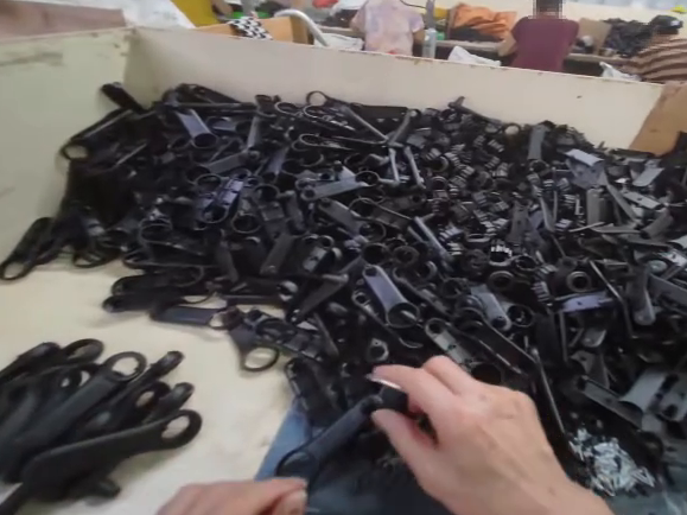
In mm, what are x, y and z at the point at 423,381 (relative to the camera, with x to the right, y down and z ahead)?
(58, 109, 277)

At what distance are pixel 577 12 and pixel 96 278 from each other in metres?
3.438

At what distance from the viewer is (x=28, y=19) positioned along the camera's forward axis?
1.899 feet

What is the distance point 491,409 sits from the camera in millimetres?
259

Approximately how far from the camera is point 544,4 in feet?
5.119

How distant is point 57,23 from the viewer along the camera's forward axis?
1.914 feet

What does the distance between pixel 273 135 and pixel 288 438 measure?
1.436 ft

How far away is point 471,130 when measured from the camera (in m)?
0.484

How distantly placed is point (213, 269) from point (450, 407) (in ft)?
1.104

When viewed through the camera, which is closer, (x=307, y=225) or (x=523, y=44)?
(x=307, y=225)

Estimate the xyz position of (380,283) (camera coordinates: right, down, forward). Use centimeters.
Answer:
(4.1, 3.3, 40.5)

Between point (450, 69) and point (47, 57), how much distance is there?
470 millimetres

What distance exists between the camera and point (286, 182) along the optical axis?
20.61 inches

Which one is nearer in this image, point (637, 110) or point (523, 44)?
point (637, 110)

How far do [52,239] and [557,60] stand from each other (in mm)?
2321

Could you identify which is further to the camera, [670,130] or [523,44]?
[523,44]

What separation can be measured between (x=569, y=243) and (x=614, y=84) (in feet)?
1.008

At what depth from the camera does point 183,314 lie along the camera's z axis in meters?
0.484

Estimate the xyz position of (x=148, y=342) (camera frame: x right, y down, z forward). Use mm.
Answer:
(-182, 103, 468)

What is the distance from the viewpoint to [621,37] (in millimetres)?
1945

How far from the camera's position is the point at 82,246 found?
0.561 meters
